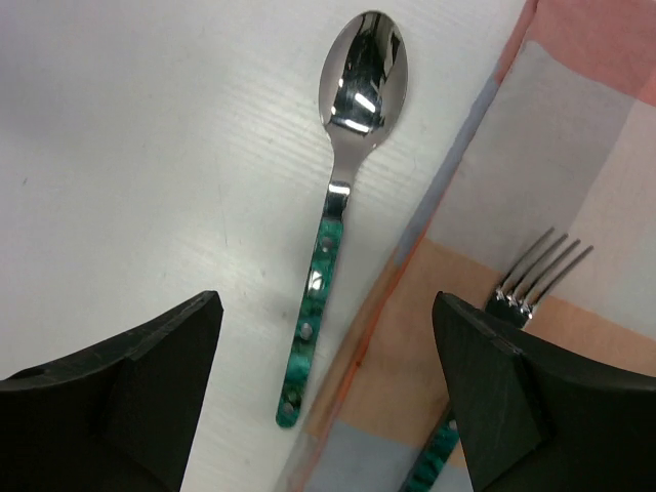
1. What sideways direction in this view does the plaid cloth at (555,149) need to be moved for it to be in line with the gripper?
Left
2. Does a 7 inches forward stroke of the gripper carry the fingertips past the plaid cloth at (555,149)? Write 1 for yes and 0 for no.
1
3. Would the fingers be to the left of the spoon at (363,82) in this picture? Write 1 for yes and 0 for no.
1
